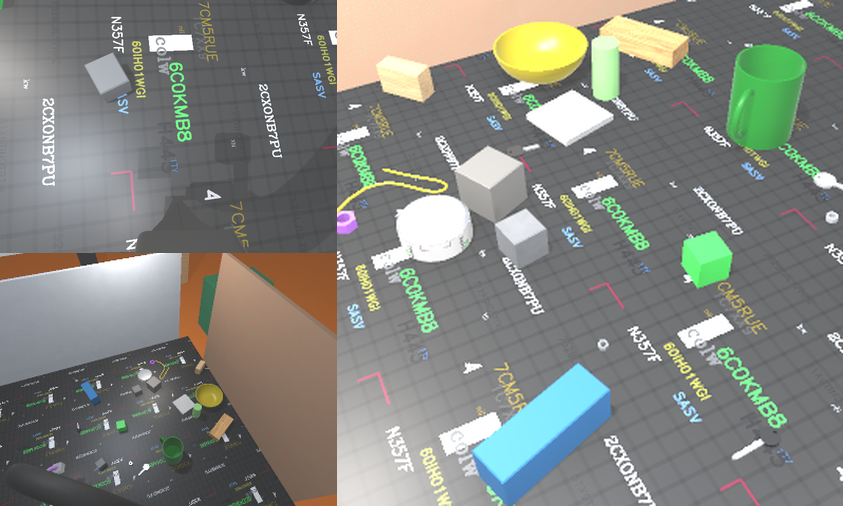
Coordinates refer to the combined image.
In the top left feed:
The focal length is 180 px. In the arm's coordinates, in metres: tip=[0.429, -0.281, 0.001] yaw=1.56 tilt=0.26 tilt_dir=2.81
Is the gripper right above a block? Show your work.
Block: at (109, 77)
Where the gripper would land: (170, 192)
Offset right in the image ≈ -0.065 m
Offset up in the image ≈ 0.118 m
Image right, in the arm's axes = (cos(yaw), sin(yaw)) = (cos(1.56), sin(1.56)) = (0.011, 1.000)
Image up, in the arm's axes = (-sin(yaw), cos(yaw)) = (-1.000, 0.011)
Move = offset right × image right + offset up × image up = -0.065 × (0.011, 1.000) + 0.118 × (-1.000, 0.011) = (-0.119, -0.064) m
New position = tip + move = (0.429, -0.281) + (-0.119, -0.064) = (0.310, -0.345) m
Distance to move = √((-0.119)² + (-0.064)²) = 0.135 m
Lined up (within 0.02 m)? 0.135 ≥ 0.02, so no
